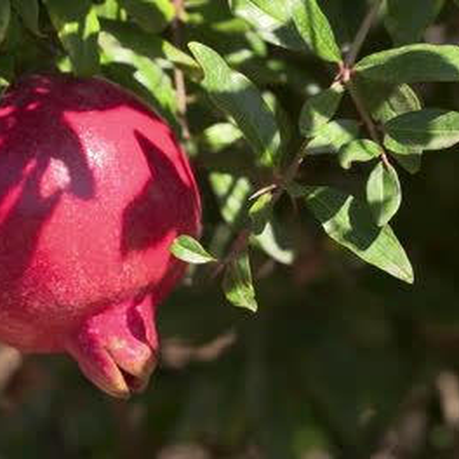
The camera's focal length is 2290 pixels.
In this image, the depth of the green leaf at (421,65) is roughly 0.697 meters.
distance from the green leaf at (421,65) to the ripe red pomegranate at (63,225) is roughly 0.120 meters
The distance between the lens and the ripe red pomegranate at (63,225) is 0.705 meters.
